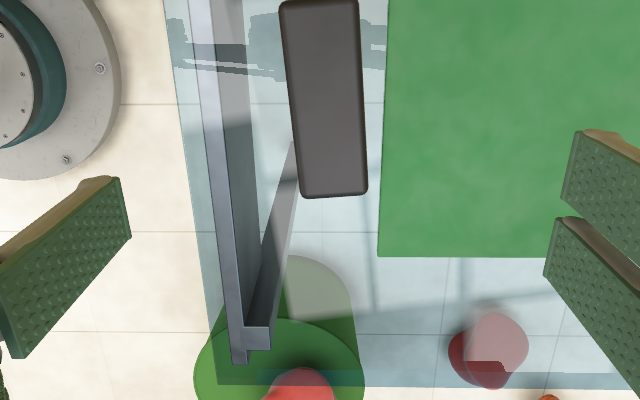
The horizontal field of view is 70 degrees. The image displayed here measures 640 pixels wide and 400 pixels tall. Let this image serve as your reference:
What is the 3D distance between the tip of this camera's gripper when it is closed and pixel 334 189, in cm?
21.4

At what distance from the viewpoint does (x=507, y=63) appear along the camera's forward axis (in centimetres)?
35.1

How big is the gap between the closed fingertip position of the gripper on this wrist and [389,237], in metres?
0.250

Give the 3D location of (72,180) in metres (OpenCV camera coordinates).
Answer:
(-0.647, -0.051, 1.199)

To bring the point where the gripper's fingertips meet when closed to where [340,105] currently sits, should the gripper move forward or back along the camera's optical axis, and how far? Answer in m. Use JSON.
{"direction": "forward", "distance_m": 0.183}

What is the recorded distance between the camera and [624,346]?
0.134m

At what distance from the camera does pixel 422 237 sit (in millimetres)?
416

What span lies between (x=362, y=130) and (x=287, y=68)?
7.6 cm

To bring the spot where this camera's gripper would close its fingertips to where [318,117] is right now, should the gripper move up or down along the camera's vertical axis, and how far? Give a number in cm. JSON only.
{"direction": "up", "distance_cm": 6.8}

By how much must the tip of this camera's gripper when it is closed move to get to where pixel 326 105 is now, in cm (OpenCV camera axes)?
(-0.2, -7.7, 18.4)

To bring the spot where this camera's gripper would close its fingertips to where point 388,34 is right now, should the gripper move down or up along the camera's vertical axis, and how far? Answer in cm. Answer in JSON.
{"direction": "up", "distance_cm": 12.7}

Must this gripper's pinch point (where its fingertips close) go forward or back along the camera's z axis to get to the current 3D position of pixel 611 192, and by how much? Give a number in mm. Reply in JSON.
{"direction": "back", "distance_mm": 36}

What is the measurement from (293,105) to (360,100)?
0.173 ft

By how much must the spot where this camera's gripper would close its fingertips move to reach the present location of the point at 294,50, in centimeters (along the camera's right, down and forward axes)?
(-2.6, -11.5, 16.7)

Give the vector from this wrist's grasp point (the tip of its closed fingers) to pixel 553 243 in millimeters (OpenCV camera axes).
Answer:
(83, 14, 0)

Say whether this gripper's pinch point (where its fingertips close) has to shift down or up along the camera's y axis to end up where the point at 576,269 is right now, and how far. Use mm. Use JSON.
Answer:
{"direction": "down", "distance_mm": 22}

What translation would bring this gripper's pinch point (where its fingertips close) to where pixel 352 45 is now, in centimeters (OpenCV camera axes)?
(1.7, -11.7, 16.5)

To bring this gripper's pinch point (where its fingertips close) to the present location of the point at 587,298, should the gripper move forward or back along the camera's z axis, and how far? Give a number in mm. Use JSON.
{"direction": "back", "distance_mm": 23}

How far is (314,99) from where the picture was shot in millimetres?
358

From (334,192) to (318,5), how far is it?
0.147m
